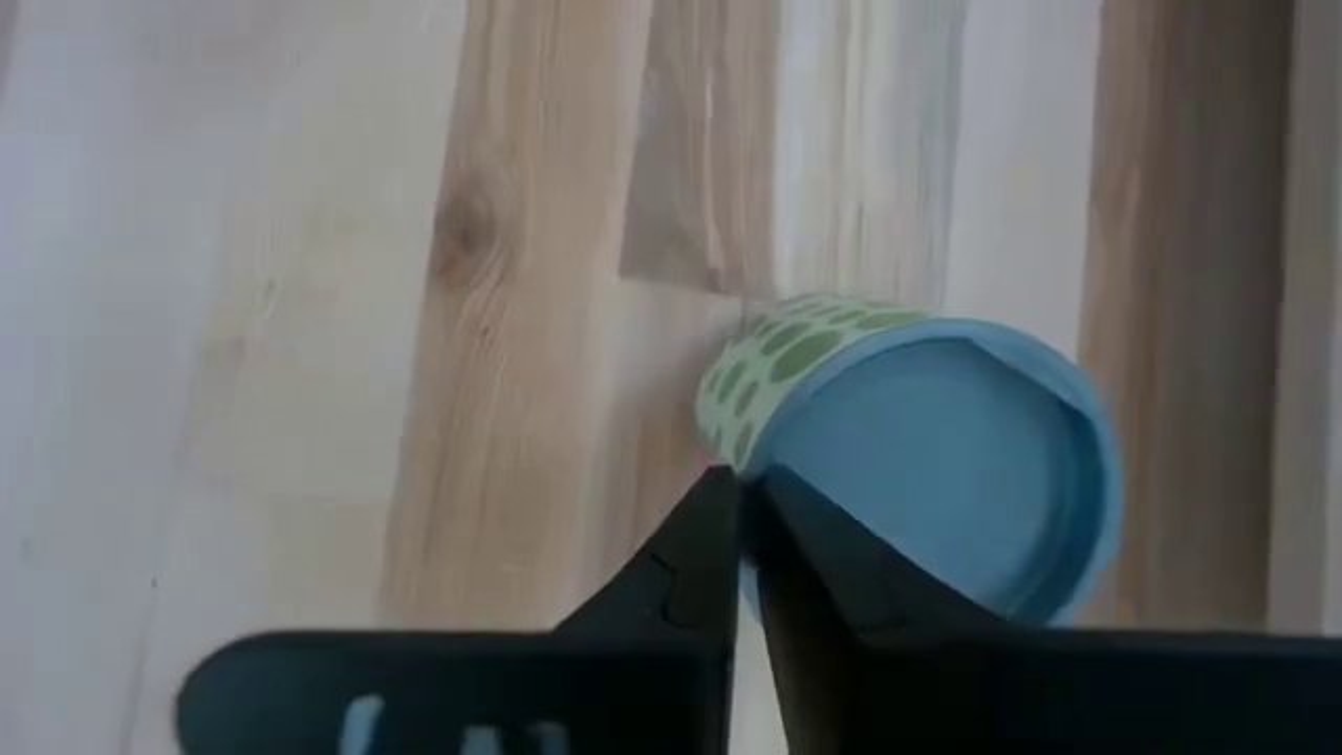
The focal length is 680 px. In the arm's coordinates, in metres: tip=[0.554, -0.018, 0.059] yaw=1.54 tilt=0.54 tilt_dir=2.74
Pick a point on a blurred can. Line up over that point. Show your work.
Blurred can: pixel (921, 462)
Going straight down, the gripper lands at: (679, 492)
Offset right in the picture ≈ 0.035 m
Offset up in the picture ≈ 0.006 m
Picture right, in the arm's axes = (cos(yaw), sin(yaw)) = (cos(1.54), sin(1.54)) = (0.031, 1.000)
Picture up, in the arm's axes = (-sin(yaw), cos(yaw)) = (-1.000, 0.031)
Move = offset right · picture right + offset up · picture up = 0.035 · (0.031, 1.000) + 0.006 · (-1.000, 0.031) = (-0.005, 0.035) m
Target = tip + move = (0.554, -0.018) + (-0.005, 0.035) = (0.549, 0.017) m
Distance to move = √((-0.005)² + 0.035²) = 0.035 m
Lined up already (within 0.02 m)? 0.035 ≥ 0.02, so no
